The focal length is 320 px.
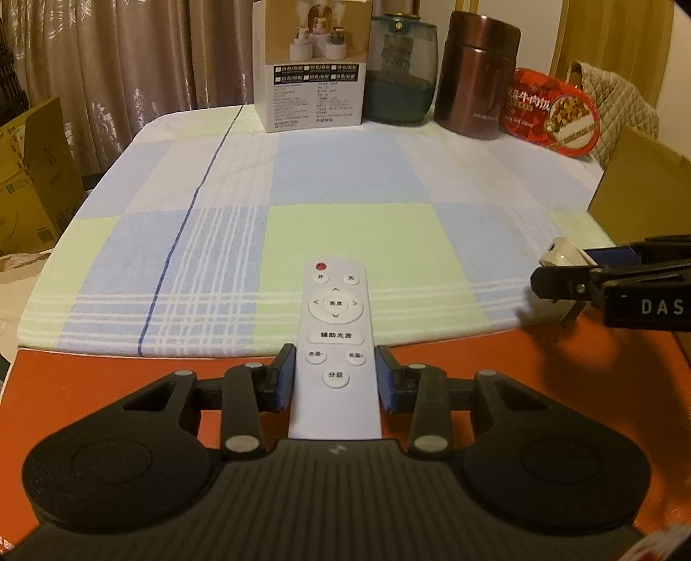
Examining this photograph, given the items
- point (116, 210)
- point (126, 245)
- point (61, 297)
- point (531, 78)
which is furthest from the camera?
point (531, 78)

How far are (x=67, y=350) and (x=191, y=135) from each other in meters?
0.326

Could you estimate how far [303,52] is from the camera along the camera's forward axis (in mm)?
316

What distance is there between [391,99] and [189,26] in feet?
3.425

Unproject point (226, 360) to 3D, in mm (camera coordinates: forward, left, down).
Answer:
(173, 63, 49)

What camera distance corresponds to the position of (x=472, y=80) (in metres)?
0.370

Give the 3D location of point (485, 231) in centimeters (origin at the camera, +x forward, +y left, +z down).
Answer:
(26.4, -13.0, -3.8)

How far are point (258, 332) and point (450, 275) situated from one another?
0.455 feet

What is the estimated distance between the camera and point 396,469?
54 millimetres

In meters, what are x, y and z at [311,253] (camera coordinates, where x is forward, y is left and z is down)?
(0.233, 0.019, -0.015)

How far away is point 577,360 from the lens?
0.576 ft

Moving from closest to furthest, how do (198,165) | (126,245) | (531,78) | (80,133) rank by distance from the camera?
(126,245) → (198,165) → (531,78) → (80,133)

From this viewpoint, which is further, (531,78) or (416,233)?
(531,78)

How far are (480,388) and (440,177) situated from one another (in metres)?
0.286

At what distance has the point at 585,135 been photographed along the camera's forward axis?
0.404 m

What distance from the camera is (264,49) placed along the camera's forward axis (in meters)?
0.303

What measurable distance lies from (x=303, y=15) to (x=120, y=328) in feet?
1.190

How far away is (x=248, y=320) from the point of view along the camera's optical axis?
0.189 meters

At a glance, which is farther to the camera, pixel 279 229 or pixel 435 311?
pixel 279 229

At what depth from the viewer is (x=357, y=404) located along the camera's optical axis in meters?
0.127

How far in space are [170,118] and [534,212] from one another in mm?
537

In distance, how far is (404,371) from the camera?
0.357 ft
